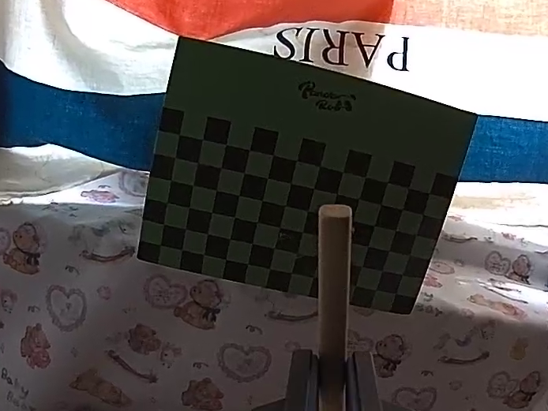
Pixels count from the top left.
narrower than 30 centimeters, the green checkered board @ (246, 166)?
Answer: yes
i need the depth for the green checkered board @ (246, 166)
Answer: It's roughly 26.2 centimeters from the lens.
